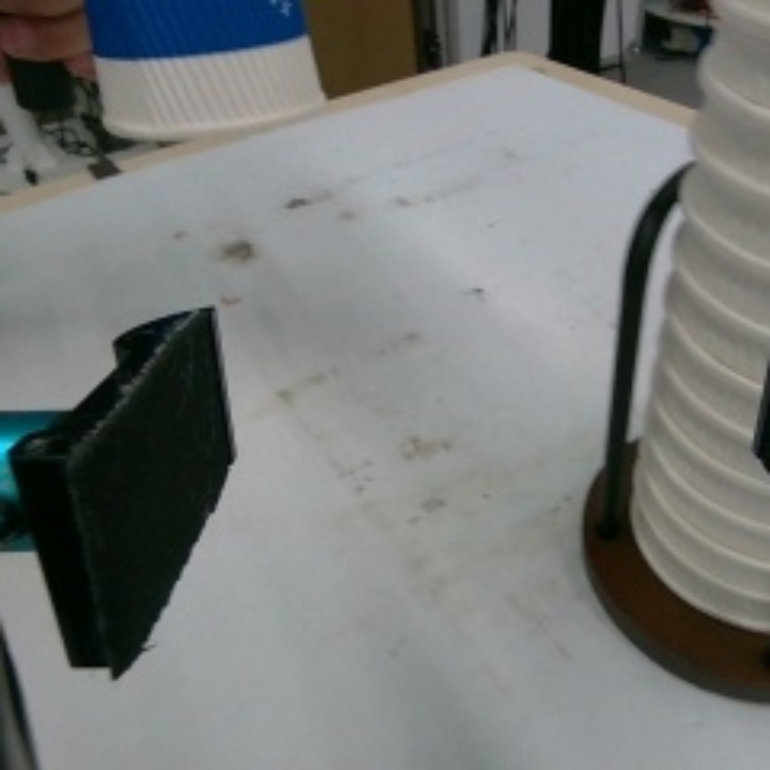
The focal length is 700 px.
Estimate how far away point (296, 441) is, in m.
0.299
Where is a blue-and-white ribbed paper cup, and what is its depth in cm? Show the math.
Location: (206, 62)
Endpoints: (101, 70), (316, 70)
Apparent size = 316 − 101 = 215 px
Actual size ≈ 6.8 cm
Distance = focal length × actual size / apparent size = 700 × 6.8 / 215 = 22.1 cm
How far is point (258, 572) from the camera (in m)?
0.250
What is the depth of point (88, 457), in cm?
6.6
